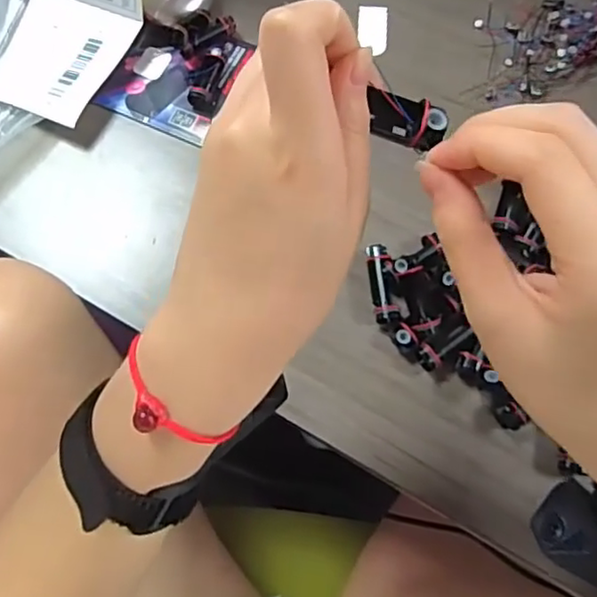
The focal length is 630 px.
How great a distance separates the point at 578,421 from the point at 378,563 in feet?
1.284

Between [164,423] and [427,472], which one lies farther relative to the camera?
[427,472]

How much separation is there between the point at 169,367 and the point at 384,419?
0.206 m

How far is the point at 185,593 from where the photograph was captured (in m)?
0.441

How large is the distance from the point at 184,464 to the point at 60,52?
340mm

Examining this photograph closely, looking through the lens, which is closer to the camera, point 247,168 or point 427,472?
point 247,168

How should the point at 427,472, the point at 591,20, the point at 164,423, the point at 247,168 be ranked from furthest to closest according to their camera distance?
the point at 591,20, the point at 427,472, the point at 164,423, the point at 247,168

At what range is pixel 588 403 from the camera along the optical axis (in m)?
0.209

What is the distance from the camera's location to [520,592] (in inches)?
20.65

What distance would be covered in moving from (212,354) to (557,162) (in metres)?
0.125

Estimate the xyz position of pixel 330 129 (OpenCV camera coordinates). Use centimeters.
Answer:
(1.0, -5.3, 18.7)

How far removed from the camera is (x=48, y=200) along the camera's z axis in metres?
0.446

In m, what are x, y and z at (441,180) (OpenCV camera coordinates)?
(0.048, -0.041, 0.209)

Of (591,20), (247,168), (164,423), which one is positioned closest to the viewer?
(247,168)

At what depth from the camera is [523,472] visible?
1.260 feet

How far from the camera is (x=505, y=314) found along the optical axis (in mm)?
211

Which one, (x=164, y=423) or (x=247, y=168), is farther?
(x=164, y=423)

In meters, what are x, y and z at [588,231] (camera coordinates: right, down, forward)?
(0.080, -0.020, 0.177)

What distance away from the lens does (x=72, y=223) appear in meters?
0.450

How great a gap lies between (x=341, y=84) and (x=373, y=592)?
1.553 ft

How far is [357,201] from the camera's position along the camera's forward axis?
20.8cm

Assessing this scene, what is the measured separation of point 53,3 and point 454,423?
427 mm

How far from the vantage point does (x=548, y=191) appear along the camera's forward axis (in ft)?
0.591
